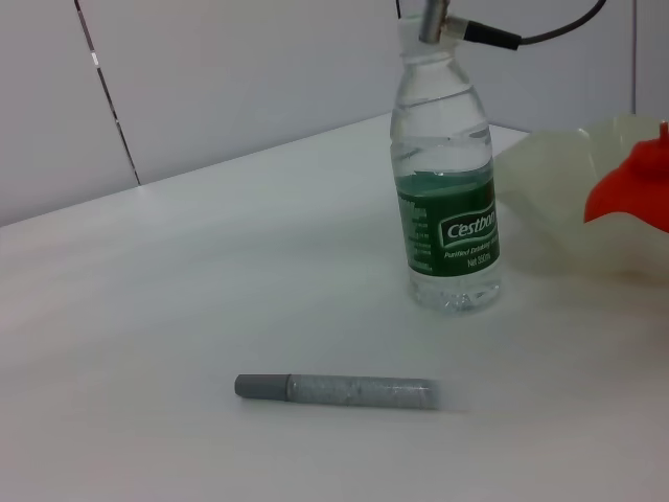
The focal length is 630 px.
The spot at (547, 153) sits 52 centimetres from the camera.
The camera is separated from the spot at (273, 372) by 39 centimetres.
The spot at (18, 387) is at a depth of 43 centimetres.
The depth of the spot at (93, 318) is 50 centimetres.
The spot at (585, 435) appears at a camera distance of 30 centimetres.
